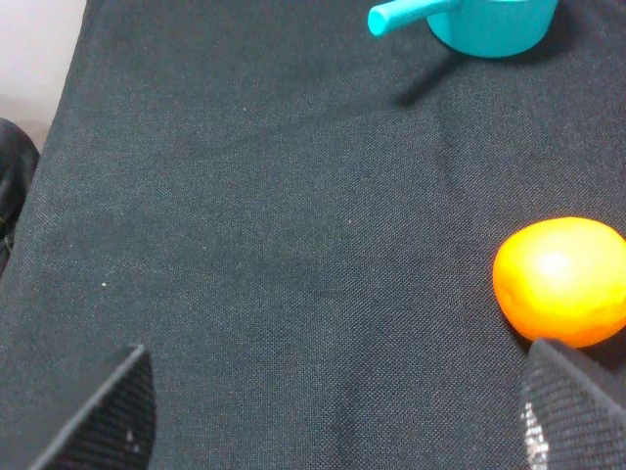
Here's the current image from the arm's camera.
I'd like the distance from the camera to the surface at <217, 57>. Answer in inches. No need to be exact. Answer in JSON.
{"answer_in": 20}
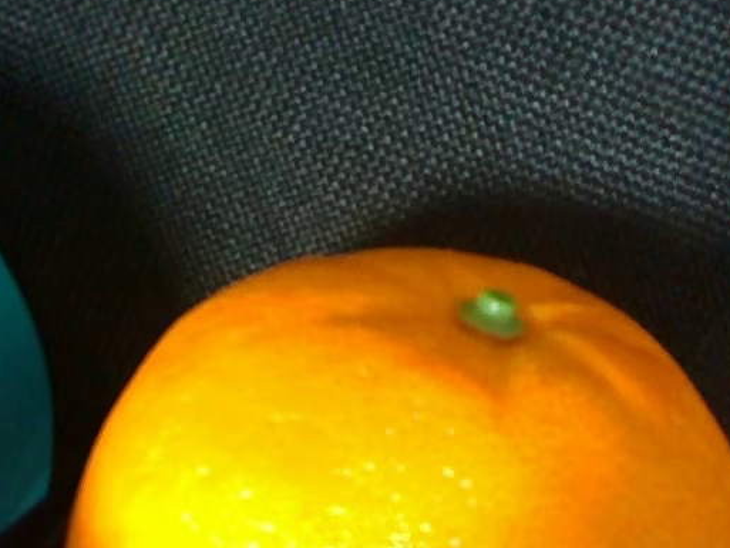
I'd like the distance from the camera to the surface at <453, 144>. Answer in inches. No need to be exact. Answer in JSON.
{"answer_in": 5}
